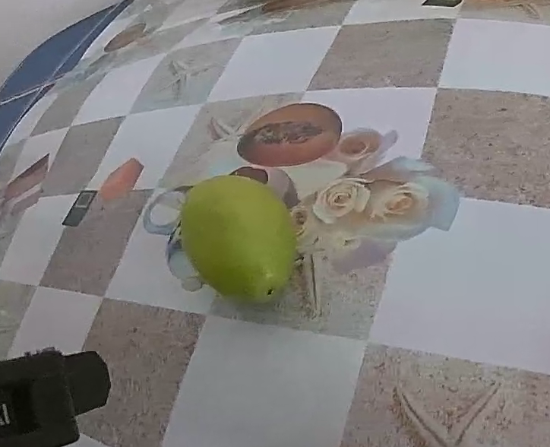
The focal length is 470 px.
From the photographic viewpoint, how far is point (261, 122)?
0.233 m

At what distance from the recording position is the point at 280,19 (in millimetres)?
294

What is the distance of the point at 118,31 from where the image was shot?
44.9 cm

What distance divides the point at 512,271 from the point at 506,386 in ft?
0.128

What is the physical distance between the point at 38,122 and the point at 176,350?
305 millimetres

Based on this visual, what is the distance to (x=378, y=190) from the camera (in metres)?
0.178

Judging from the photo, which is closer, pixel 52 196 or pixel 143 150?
pixel 143 150

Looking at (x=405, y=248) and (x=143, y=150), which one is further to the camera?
(x=143, y=150)

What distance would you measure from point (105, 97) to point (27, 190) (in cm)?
8.7

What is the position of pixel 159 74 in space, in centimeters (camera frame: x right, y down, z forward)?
(-8.4, -10.8, 31.4)

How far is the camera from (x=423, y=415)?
122 mm

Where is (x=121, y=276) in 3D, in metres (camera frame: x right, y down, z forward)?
(-0.073, 0.021, 0.214)

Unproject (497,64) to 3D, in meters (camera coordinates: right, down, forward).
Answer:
(0.097, -0.081, 0.194)

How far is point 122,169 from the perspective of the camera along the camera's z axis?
0.876 feet

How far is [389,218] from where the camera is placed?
0.167m

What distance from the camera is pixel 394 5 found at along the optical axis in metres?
0.256

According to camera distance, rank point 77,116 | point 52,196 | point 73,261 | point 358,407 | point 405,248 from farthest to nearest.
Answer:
1. point 77,116
2. point 52,196
3. point 73,261
4. point 405,248
5. point 358,407

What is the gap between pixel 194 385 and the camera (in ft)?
0.532

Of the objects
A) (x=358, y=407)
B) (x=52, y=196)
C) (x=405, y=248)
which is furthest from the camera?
(x=52, y=196)

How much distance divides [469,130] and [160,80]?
0.213m

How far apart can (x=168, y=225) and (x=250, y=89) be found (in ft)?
0.294

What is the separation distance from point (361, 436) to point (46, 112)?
38.5 centimetres

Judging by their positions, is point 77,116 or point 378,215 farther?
point 77,116
